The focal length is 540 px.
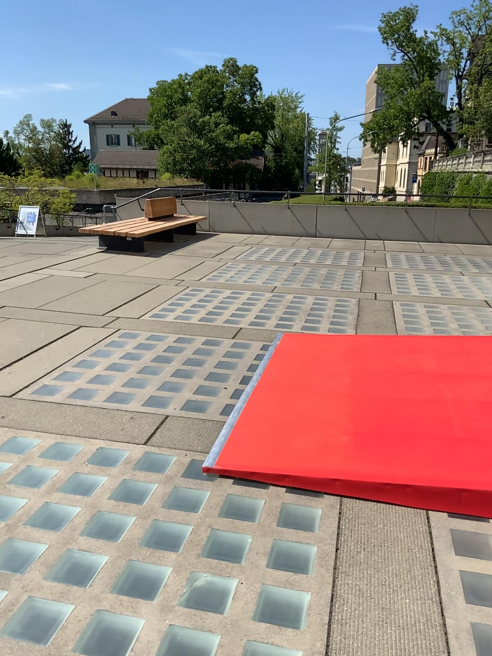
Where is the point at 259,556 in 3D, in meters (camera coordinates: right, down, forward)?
(0.06, 0.96, 2.23)

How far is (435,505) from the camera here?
2514 millimetres

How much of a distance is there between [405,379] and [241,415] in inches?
48.9

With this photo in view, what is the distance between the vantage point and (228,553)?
7.40 ft

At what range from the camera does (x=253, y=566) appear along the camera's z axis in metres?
2.17

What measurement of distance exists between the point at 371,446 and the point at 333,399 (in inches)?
26.5

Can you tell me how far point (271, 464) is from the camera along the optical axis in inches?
111

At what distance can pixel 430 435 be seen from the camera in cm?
301

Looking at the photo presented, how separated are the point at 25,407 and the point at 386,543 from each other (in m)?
2.42

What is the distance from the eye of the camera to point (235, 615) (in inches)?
76.1

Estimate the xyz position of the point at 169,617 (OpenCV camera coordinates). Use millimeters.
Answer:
(-267, 1045, 1917)

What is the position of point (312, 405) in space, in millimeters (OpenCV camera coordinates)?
(438, 544, 3523)

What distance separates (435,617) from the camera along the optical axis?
192 cm

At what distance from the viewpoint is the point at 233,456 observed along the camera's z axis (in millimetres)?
2936

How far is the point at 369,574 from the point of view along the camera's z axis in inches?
83.7
